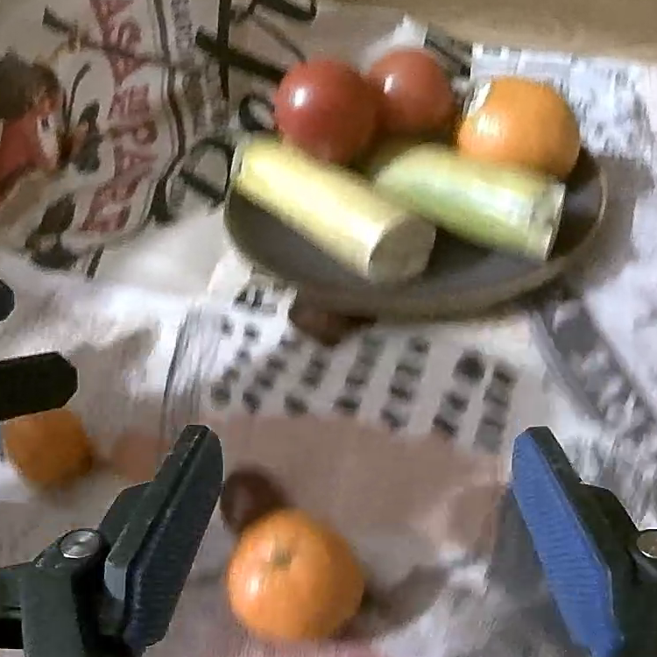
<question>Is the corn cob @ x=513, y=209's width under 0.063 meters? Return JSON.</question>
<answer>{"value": true}</answer>
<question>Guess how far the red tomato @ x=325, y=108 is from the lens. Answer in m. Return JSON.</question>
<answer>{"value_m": 0.221}</answer>
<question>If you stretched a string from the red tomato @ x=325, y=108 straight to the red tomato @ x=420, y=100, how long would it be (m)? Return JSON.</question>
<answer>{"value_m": 0.047}</answer>
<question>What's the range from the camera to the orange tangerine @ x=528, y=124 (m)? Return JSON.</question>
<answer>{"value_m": 0.233}</answer>
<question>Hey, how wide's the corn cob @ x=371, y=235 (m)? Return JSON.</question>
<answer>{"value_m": 0.036}</answer>
